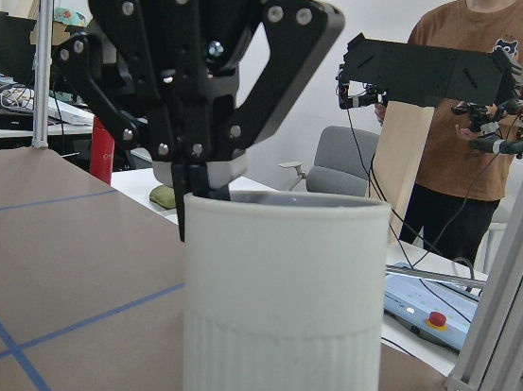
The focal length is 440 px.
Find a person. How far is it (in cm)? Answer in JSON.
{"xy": [449, 170], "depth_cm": 144.6}
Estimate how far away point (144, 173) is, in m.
1.541
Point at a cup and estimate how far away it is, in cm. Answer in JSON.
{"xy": [281, 296], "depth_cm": 16.4}
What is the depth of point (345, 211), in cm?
16.4
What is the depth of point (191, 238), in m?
0.185
